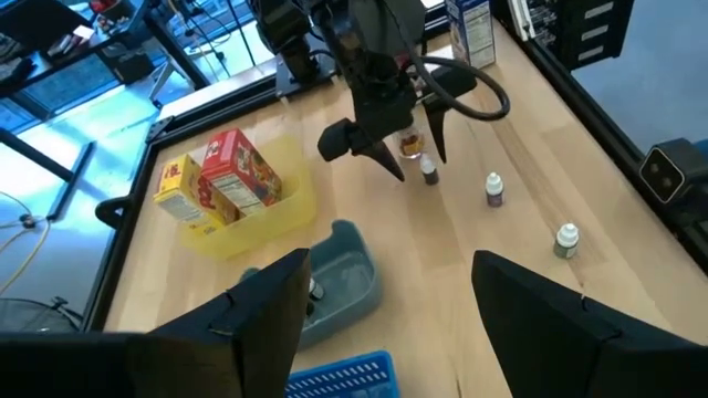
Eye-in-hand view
Input: Left of the end effector or right of it, where's the yellow carton at pixel 188,197?
Output: Left.
Input: Left of the end effector or right of it, where's the yellow tray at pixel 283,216?
Output: Left.
Input: Left of the end effector or right of it, where's the red carton at pixel 237,170?
Output: Left.
Input: Would the yellow tray remain out ahead of the end effector after it moves 0.8 m forward?
Output: No.
Input: The yellow carton at pixel 188,197: how far in front of the fingers, along the direction the hand points?
Output: 0.33 m.
